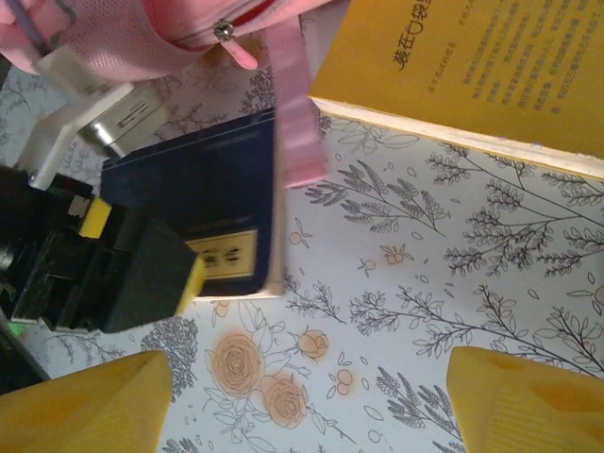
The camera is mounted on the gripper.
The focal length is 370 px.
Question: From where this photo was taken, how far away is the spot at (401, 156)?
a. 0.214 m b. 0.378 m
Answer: a

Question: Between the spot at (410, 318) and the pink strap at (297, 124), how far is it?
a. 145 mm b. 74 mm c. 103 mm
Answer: a

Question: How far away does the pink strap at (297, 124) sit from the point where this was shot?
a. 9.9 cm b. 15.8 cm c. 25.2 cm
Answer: c

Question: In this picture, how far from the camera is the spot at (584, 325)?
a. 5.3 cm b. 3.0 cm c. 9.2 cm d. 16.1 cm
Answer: d

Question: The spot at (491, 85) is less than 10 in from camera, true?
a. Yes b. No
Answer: a

